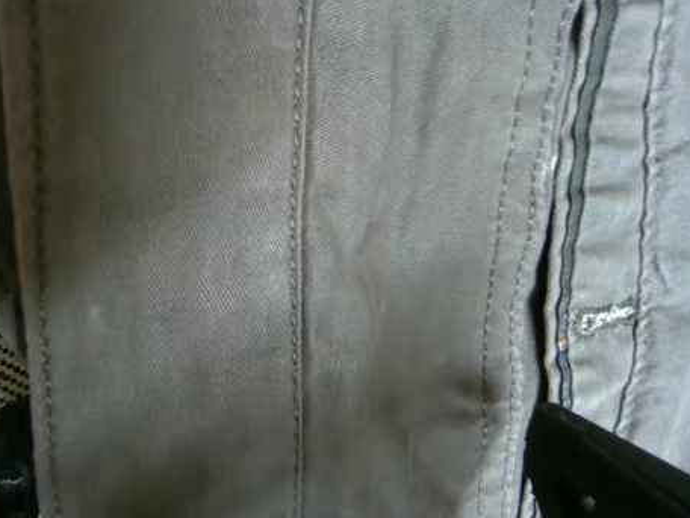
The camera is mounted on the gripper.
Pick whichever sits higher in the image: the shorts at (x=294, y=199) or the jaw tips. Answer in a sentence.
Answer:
The shorts at (x=294, y=199) is higher in the image.
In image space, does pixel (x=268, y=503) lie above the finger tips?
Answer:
No.
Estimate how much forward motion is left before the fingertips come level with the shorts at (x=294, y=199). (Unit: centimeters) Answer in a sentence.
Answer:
For the fingertips to be even with the shorts at (x=294, y=199), the arm must advance 1.6 centimeters.
